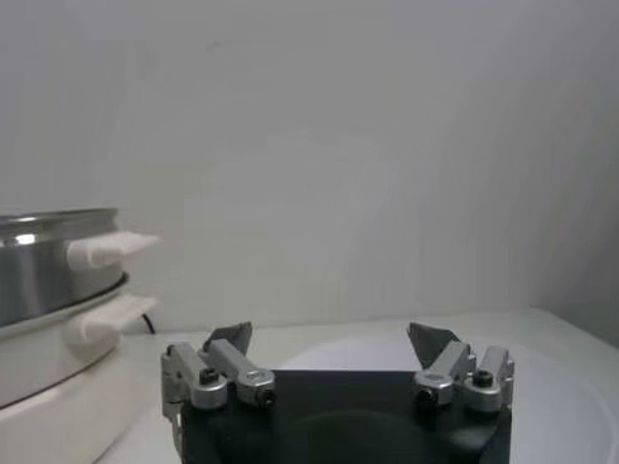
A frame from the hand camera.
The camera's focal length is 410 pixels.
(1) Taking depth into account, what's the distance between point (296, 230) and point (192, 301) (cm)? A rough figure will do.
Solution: I get 22 cm.
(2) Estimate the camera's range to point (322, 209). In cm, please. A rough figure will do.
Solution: Close to 67 cm.
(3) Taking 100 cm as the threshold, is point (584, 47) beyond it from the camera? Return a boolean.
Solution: False
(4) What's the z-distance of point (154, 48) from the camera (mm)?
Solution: That's 649 mm.
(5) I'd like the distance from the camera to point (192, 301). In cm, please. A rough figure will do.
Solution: Around 70 cm.
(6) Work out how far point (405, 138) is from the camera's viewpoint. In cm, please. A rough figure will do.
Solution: I'd estimate 65 cm.
